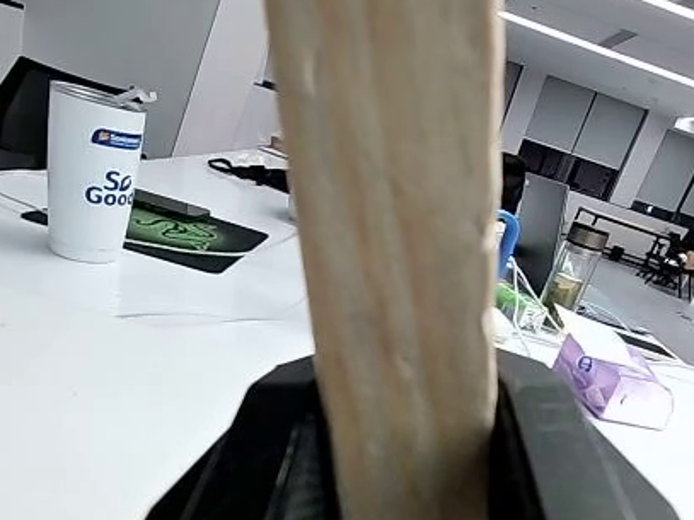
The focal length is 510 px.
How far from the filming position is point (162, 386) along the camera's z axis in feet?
1.27

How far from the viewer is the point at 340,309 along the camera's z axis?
0.204 feet

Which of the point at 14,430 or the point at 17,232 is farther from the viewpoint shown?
the point at 17,232

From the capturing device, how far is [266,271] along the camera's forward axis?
2.358 feet

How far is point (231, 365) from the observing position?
441mm

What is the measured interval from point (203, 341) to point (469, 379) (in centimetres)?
43.7

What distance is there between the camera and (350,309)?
0.204ft

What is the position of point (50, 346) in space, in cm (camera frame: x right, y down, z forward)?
(-21.7, 6.6, 40.3)

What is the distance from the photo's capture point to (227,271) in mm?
675

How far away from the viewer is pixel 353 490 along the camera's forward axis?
0.07 metres

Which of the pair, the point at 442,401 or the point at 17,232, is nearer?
the point at 442,401

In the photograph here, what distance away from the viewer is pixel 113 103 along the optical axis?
55.5cm

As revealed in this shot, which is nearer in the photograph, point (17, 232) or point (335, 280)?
point (335, 280)

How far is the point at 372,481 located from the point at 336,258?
0.03 m

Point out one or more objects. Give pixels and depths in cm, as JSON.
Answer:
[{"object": "leg", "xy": [394, 222], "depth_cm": 6.1}]

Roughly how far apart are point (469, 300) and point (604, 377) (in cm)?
57.4

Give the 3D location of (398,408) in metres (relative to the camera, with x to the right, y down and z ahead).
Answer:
(0.006, 0.019, 0.063)

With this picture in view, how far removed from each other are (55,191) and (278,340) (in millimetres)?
268
